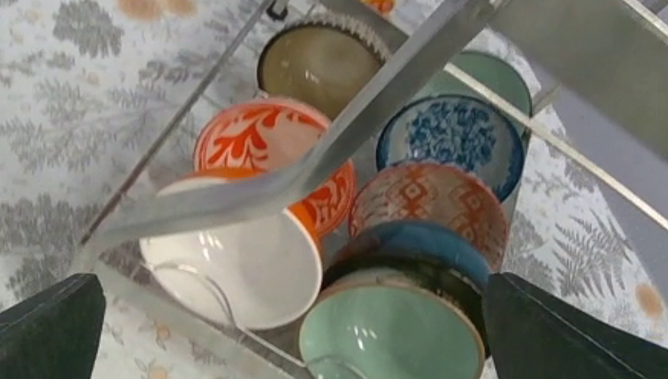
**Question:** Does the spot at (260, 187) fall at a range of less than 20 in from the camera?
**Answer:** yes

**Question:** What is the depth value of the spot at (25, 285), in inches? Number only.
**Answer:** 16.6

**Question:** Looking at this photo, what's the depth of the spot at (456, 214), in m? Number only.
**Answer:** 0.462

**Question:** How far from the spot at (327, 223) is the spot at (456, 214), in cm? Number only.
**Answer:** 9.0

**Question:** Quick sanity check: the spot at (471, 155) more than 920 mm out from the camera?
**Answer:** no

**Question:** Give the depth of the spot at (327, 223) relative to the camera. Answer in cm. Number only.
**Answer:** 45.3

